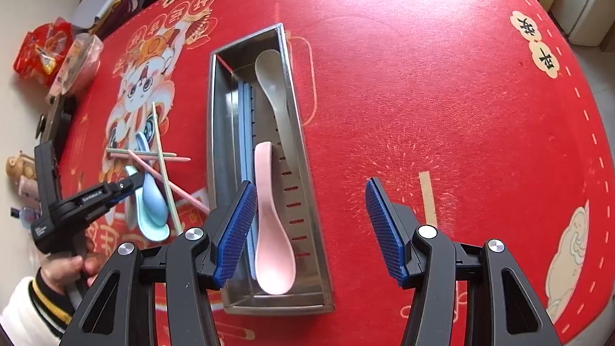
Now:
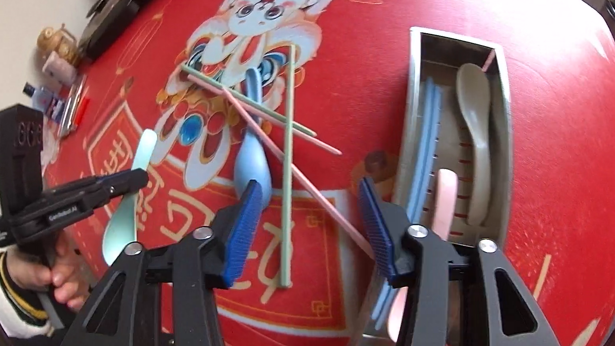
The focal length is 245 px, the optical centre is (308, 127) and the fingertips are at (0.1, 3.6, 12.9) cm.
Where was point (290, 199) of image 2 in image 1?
[174, 208]
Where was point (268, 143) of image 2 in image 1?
[156, 175]
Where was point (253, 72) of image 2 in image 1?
[139, 135]
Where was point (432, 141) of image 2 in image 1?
[247, 126]
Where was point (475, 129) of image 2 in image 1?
[274, 99]
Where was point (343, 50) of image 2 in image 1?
[187, 91]
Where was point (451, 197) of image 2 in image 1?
[267, 164]
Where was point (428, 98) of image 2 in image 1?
[240, 96]
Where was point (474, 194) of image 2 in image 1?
[285, 153]
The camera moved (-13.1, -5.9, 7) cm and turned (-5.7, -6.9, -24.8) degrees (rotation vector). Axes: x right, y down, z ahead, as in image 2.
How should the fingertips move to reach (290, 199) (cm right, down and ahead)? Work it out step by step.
In image 1: (174, 208)
Lens distortion: too large to triangulate
Depth: about 19.6 cm
Right of the camera: about -1.5 cm
Down from the camera: about 5.9 cm
Offset = (right, down, depth) - fingertips = (-1.5, 5.9, 19.6) - (0.1, 3.6, 12.9) = (-1.6, 2.3, 6.7) cm
Between the fingers? no
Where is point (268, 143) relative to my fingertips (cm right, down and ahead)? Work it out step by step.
In image 1: (156, 175)
Lens distortion: too large to triangulate
Depth: about 21.9 cm
Right of the camera = (x - centre x) * depth / focal length = (268 - 308) * 21.9 / 245 = -3.6 cm
Down from the camera = (y - centre y) * depth / focal length = (143 - 127) * 21.9 / 245 = 1.4 cm
Offset = (right, down, depth) - fingertips = (-3.6, 1.4, 21.9) - (0.1, 3.6, 12.9) = (-3.7, -2.2, 9.0) cm
Between the fingers? no
